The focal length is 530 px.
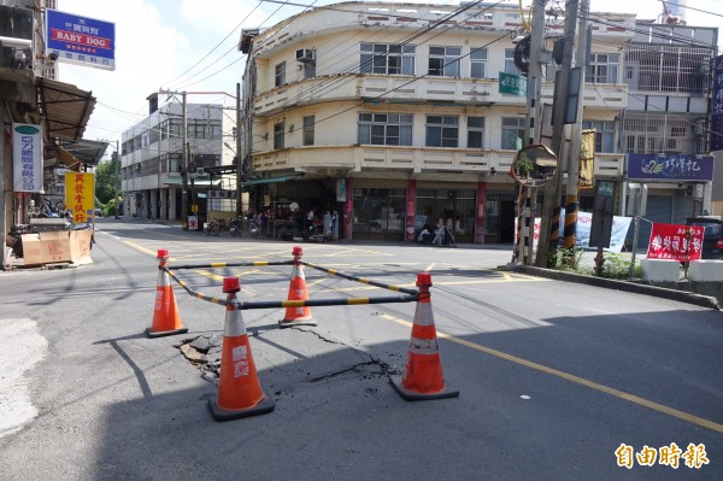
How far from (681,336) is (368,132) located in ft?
72.1

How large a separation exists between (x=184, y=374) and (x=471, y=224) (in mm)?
25634

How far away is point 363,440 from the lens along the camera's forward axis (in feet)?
12.1

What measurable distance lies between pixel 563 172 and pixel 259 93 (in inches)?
912

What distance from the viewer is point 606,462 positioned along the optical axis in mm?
3420

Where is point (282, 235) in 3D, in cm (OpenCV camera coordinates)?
(-423, -26, 2838)

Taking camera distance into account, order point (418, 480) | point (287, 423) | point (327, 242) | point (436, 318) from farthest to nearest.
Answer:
point (327, 242)
point (436, 318)
point (287, 423)
point (418, 480)

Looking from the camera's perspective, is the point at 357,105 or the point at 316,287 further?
the point at 357,105

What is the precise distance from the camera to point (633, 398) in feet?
14.9

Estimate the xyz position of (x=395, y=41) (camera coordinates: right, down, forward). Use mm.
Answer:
(1770, -10245, 27250)

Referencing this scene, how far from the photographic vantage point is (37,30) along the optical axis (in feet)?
50.5

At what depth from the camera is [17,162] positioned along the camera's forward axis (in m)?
13.3

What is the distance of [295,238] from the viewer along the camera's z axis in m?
27.9

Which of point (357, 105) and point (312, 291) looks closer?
point (312, 291)

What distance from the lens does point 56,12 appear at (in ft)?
50.8

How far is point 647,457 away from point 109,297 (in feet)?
28.0

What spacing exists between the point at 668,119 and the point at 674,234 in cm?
1919

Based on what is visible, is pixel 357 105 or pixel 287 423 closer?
pixel 287 423

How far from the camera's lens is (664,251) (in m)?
11.7

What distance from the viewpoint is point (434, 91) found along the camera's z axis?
2688 centimetres

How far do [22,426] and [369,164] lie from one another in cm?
2364

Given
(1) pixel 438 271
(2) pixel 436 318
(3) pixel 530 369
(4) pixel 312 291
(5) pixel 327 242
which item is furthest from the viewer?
(5) pixel 327 242

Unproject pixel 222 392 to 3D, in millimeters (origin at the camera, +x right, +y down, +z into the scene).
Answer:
(-1082, 1180, 4109)
